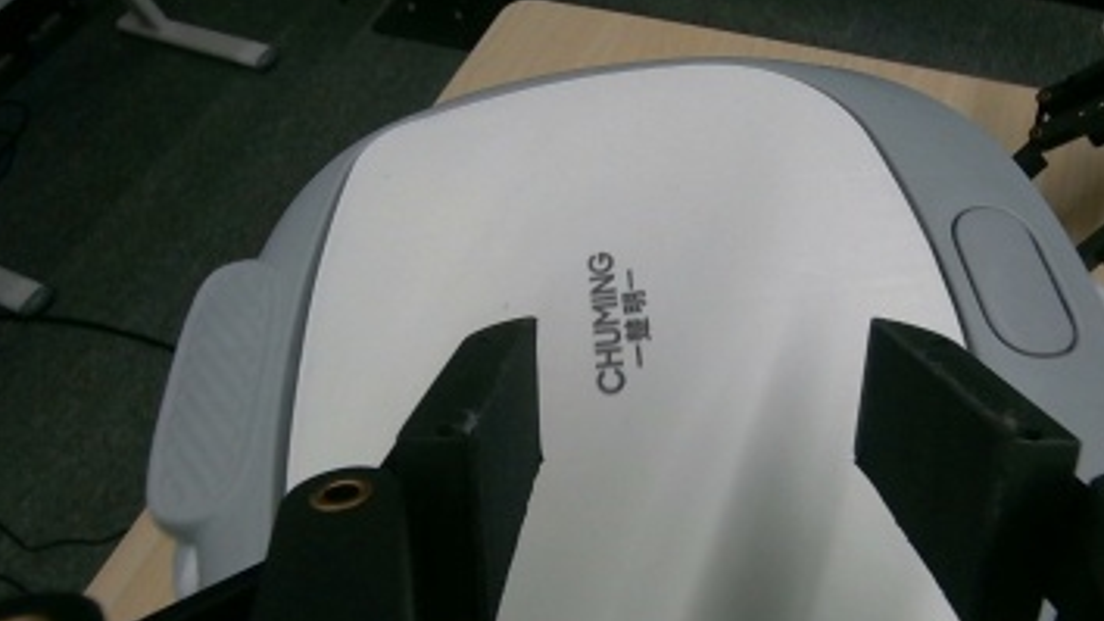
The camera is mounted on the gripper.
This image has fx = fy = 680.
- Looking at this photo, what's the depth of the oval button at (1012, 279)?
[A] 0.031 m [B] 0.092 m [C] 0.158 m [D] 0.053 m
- C
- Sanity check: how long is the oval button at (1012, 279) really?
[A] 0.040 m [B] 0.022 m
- A
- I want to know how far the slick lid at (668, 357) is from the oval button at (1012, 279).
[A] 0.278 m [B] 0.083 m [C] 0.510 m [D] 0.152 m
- B
